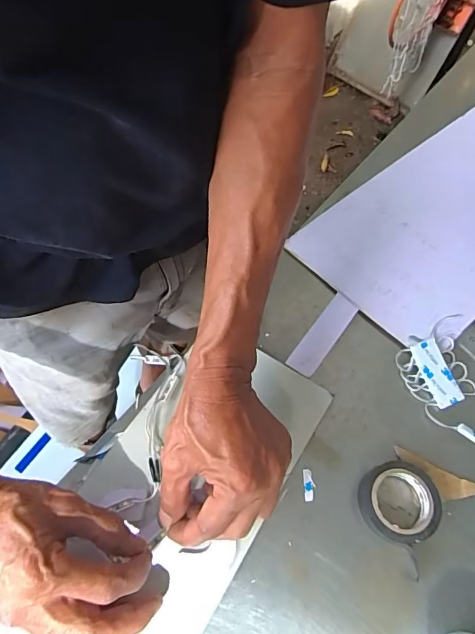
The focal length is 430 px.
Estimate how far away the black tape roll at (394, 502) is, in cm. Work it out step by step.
Edge pixels: (357, 502), (441, 502)
Real size ≈ 6.8 cm
Size in the image = 441 - 357 = 84 px
Distance from the camera = focal length · real size / size in the image = 430 · 6.8 / 84 = 34.8 cm
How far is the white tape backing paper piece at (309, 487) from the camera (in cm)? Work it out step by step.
Edge pixels: (307, 468), (310, 502)
Real size ≈ 2.8 cm
Size in the image = √((310 - 307)² + (502 - 468)²) = 34 px
Distance from the camera = focal length · real size / size in the image = 430 · 2.8 / 34 = 35.4 cm
